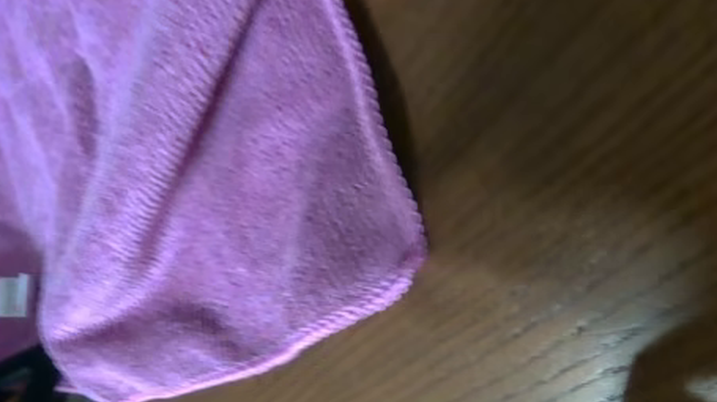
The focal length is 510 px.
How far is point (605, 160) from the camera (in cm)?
9.0
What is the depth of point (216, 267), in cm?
15.9
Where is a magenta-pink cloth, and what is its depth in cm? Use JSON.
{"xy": [158, 106], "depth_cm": 12.8}
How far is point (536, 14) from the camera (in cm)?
9.1
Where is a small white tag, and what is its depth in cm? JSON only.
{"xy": [8, 289], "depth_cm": 24.6}
